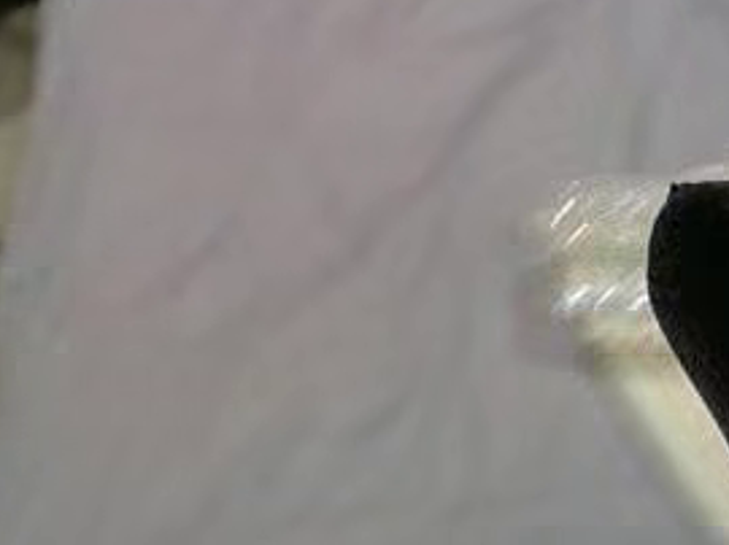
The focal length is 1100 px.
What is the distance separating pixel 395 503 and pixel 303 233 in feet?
0.498

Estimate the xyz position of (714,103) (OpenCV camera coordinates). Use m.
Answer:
(0.172, -0.085, 0.549)

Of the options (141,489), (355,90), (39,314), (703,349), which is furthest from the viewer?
(355,90)

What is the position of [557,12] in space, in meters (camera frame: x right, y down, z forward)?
(0.109, -0.149, 0.620)

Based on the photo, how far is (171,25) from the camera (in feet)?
2.184

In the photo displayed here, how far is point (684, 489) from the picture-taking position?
0.403 m

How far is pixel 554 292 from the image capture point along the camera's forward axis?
1.542ft

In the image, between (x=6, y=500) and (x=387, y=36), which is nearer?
(x=6, y=500)

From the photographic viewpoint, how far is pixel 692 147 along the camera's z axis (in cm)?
52.9

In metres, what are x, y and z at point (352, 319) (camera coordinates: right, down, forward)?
(-0.007, 0.020, 0.475)

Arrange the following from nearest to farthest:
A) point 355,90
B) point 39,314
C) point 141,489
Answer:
point 141,489
point 39,314
point 355,90

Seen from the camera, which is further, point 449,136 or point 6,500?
point 449,136

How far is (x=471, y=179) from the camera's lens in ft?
1.727

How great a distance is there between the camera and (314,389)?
1.483 ft

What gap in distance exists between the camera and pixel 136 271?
1.695 ft

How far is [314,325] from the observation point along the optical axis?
47.6 cm

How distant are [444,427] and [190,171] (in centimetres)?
21.0

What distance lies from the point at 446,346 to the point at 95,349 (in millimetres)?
156

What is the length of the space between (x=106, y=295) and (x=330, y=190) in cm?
12.0

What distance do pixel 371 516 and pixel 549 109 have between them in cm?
24.5

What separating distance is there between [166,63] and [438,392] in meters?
0.298

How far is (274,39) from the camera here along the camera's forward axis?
2.092 feet
